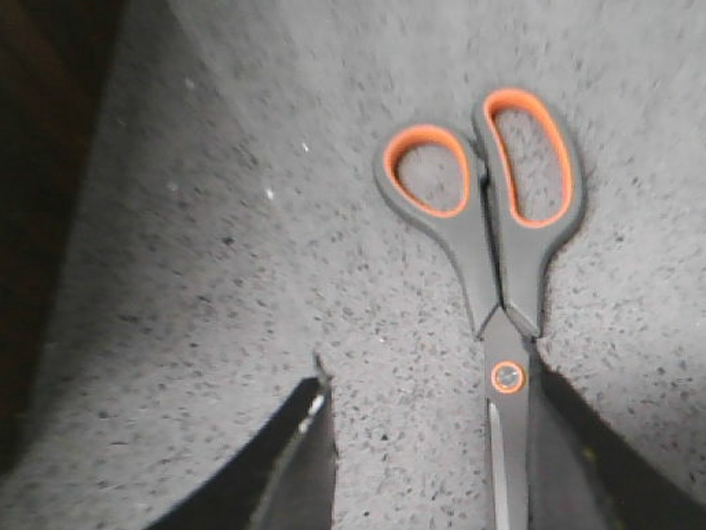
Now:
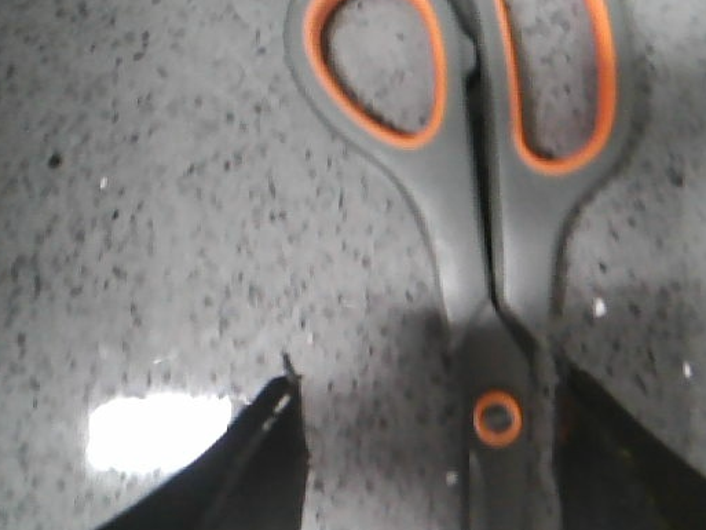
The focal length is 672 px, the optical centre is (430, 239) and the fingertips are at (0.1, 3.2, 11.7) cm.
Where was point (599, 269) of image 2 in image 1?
[573, 292]
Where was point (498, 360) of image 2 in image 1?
[506, 342]
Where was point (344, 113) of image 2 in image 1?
[407, 200]
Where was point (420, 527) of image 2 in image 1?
[457, 466]
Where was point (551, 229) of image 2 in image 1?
[537, 262]
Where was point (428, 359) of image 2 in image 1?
[461, 351]
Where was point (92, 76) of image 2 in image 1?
[256, 194]
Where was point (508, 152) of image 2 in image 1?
[506, 216]
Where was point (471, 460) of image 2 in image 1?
[491, 407]
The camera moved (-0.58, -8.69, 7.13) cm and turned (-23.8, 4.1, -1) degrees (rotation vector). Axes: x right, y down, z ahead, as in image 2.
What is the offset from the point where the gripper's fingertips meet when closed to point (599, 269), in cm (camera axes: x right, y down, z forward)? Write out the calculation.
Match in image 1: (573, 292)
Lens distortion: small
Corrected for the turn = (573, 292) rotated by (23.8, -4.1, 1) degrees = (531, 7)
Parallax in y = 7 − 269 = -262 px
Pixels from centre = 7 − 239 = -232 px
Depth = (focal length × move down − pixels from centre × move ahead) / parallax = (672 × (-8.69) − (-232) × 7.13) / (-262) = (-5839.68 − (-1654.16)) / (-262) = -4185.52 / (-262) = 16.0 cm
Right of the camera = (x − centre x) × depth / focal length = (599 − 430) × 16.0 / 672 = 4.0 cm
Down from the camera = (y − centre y) × depth / focal length = (269 − 239) × 16.0 / 672 = 0.7 cm
From the fingertips = (right, down, depth) − fingertips = (4.0, 0.7, 16.0) − (0.1, 3.2, 11.7) = (3.9, -2.5, 4.3) cm
If I closed now, would that point be between the fingertips? no
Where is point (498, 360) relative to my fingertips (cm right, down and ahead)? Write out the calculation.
Match in image 1: (506, 342)
Lens distortion: small
Corrected for the turn = (506, 342) rotated by (23.8, -4.1, 1) degrees = (459, 59)
Parallax in y = 59 − 360 = -301 px
Pixels from centre = 59 − 239 = -180 px
Depth = (focal length × move down − pixels from centre × move ahead) / parallax = (672 × (-8.69) − (-180) × 7.13) / (-301) = (-5839.68 − (-1283.4)) / (-301) = -4556.28 / (-301) = 15.1 cm
Right of the camera = (x − centre x) × depth / focal length = (498 − 430) × 15.1 / 672 = 1.5 cm
Down from the camera = (y − centre y) × depth / focal length = (360 − 239) × 15.1 / 672 = 2.7 cm
From the fingertips = (right, down, depth) − fingertips = (1.5, 2.7, 15.1) − (0.1, 3.2, 11.7) = (1.4, -0.5, 3.4) cm
If I closed now, would that point be between the fingertips? no
